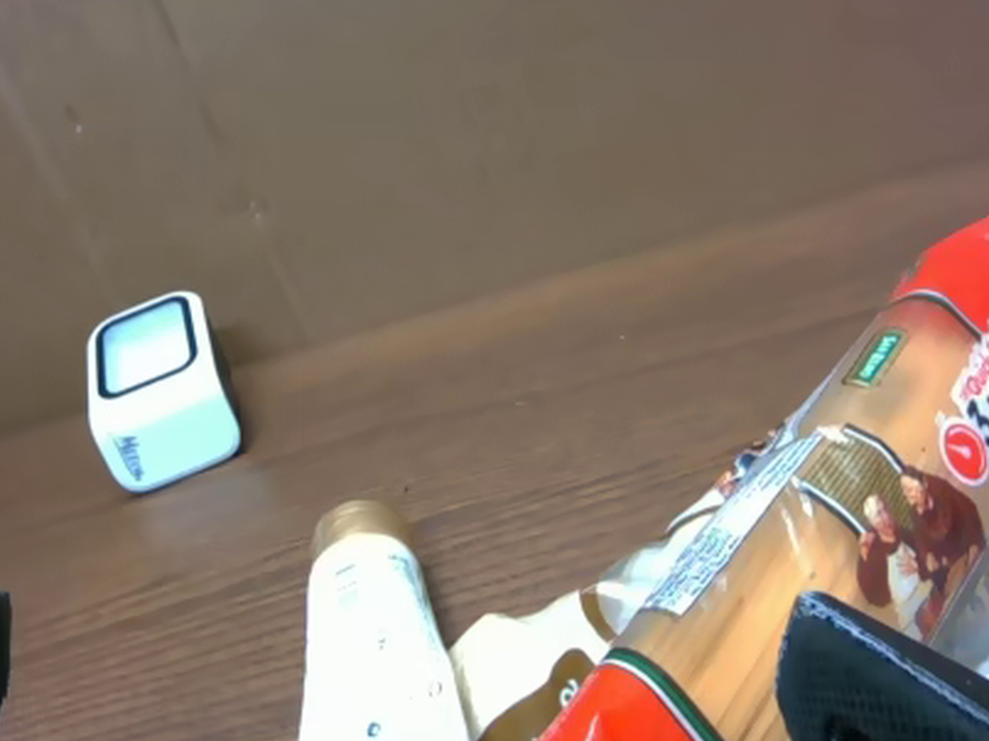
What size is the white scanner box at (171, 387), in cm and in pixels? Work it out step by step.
Actual span ≈ 9.5 cm
Edges: (89, 417), (225, 368)
Span in the image = √((225 - 89)² + (417 - 368)²) = 145 px
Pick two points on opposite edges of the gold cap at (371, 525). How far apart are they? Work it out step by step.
Actual span ≈ 4.1 cm
Edges: (315, 530), (406, 523)
Span in the image = √((406 - 315)² + (530 - 523)²) = 91 px
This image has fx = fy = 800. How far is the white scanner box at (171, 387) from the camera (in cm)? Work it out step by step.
Depth = focal length × actual span / span in the image = 800 × 9.5 / 145 = 52.4 cm
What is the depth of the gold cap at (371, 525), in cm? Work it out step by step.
Depth = focal length × actual span / span in the image = 800 × 4.1 / 91 = 36.0 cm
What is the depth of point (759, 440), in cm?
37.7
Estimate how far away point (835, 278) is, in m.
0.479
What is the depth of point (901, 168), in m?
0.565
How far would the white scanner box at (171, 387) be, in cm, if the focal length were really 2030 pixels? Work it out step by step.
Depth = focal length × actual span / span in the image = 2030 × 9.5 / 145 = 133.0 cm
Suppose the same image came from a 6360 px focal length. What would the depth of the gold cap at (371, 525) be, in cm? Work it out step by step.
Depth = focal length × actual span / span in the image = 6360 × 4.1 / 91 = 286.5 cm
